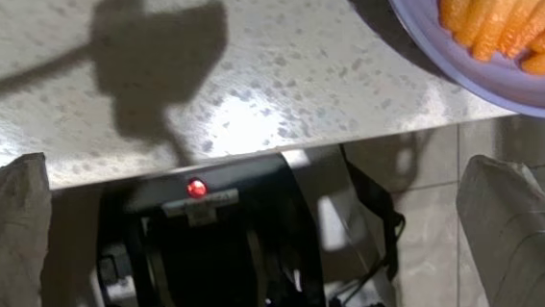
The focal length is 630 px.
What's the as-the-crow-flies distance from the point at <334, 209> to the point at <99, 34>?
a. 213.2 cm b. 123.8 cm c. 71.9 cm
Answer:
c.
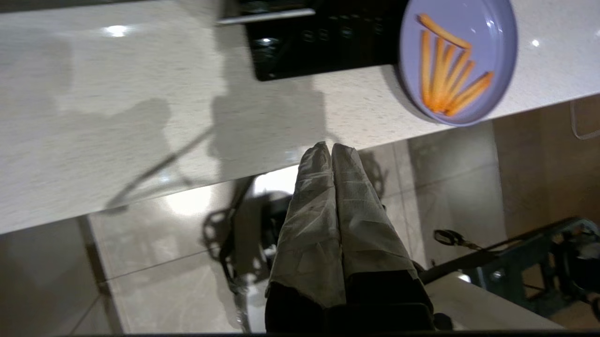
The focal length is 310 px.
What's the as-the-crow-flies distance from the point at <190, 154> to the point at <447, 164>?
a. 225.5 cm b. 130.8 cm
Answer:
b.
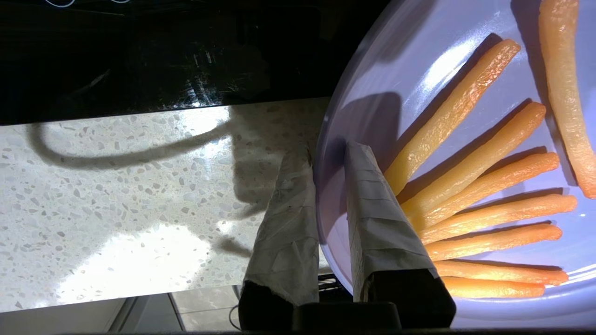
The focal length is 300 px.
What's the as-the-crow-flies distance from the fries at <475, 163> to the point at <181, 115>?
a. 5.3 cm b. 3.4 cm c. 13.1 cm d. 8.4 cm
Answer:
c.
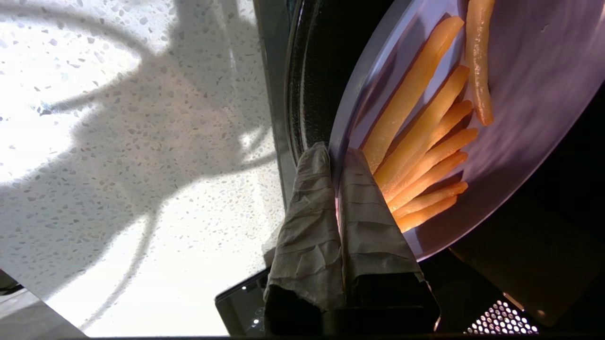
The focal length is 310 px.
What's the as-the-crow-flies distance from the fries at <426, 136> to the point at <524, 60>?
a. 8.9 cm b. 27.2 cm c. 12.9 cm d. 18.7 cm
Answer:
a.
